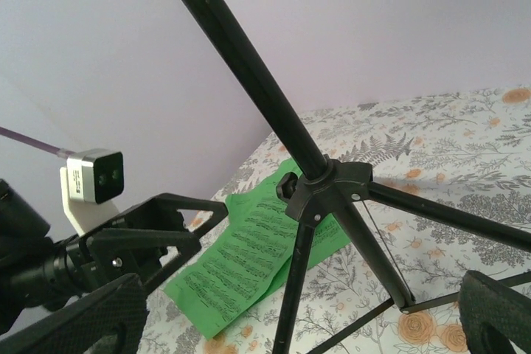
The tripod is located 13.2 cm from the end effector's fingertips.
